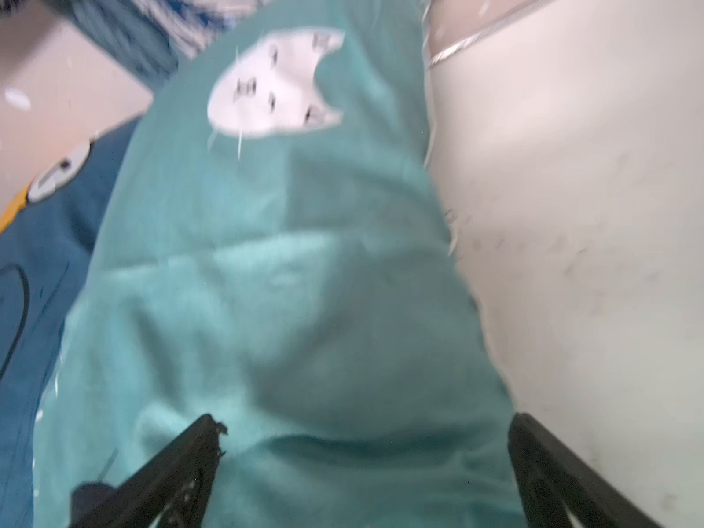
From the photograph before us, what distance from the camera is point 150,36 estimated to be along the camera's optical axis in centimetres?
36.0

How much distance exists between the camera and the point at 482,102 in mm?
296

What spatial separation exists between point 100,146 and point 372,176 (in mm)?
379

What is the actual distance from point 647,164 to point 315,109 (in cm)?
24.3

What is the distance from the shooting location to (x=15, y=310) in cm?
29.2

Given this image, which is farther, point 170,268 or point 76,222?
point 76,222

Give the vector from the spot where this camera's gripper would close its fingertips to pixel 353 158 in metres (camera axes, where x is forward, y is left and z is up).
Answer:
(0.074, 0.003, 0.106)

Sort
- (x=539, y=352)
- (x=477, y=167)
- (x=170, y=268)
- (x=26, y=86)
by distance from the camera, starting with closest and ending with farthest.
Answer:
(x=170, y=268)
(x=539, y=352)
(x=477, y=167)
(x=26, y=86)

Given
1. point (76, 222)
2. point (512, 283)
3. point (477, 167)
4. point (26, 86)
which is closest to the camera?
point (512, 283)

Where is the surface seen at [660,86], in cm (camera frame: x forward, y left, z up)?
(22.0, -24.3, 13.0)

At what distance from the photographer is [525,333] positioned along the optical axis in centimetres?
21.2

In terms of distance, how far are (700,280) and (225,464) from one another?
28.3 centimetres

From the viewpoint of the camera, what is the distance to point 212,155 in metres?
0.186

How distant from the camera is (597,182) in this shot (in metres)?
0.221

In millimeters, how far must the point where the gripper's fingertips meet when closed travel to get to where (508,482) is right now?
82

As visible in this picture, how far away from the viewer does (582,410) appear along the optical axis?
18.3 cm

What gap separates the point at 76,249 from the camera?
0.990 feet

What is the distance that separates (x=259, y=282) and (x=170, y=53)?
1.278 feet

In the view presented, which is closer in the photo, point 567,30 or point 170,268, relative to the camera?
point 170,268

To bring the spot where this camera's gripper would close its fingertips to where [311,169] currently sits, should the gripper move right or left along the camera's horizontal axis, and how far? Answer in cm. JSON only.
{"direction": "left", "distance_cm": 2.6}

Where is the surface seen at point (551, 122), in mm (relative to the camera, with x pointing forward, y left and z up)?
(254, -177, 117)

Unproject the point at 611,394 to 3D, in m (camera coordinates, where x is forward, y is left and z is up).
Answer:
(0.179, -0.163, -0.076)

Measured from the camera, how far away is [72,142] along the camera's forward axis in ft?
1.562

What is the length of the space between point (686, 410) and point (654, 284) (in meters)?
0.070

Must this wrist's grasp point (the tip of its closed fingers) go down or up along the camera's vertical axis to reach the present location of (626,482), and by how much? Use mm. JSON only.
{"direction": "down", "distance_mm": 67}

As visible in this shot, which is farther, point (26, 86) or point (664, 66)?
point (26, 86)

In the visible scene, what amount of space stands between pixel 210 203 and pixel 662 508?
292 millimetres
